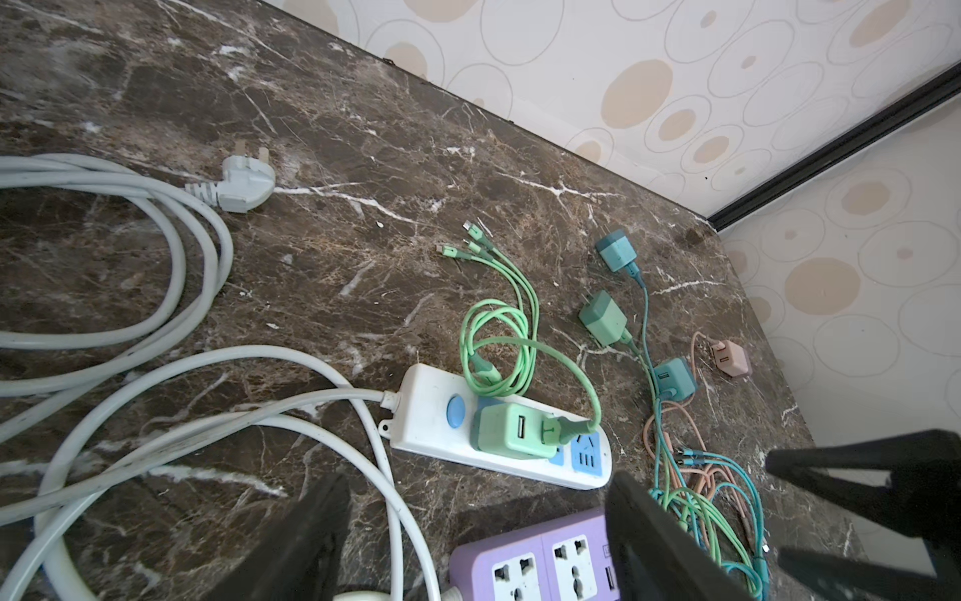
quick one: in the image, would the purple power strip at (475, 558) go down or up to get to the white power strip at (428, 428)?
up
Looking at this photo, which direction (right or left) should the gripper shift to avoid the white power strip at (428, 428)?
right
